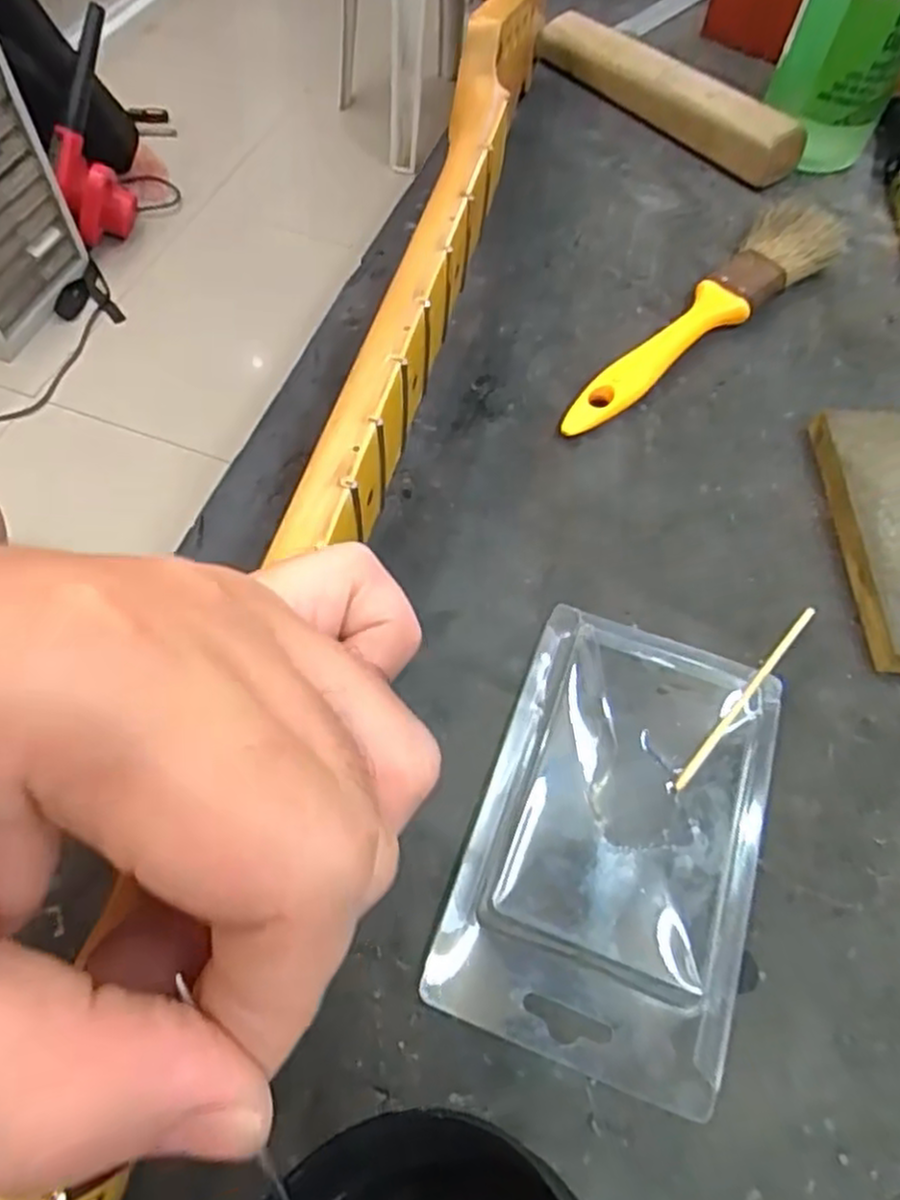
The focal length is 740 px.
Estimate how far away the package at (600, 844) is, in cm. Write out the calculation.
Edge pixels: (707, 651), (560, 1065)
Physical span across the view ≈ 13.7 cm
Apparent span = √((707 − 560)² + (1065 − 651)²) = 439 px
Distance = focal length × physical span / apparent span = 740 × 13.7 / 439 = 23.1 cm
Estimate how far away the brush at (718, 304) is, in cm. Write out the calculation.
Edge pixels: (560, 427), (844, 223)
Physical span across the view ≈ 16.3 cm
Apparent span = √((844 − 560)² + (427 − 223)²) = 350 px
Distance = focal length × physical span / apparent span = 740 × 16.3 / 350 = 34.5 cm
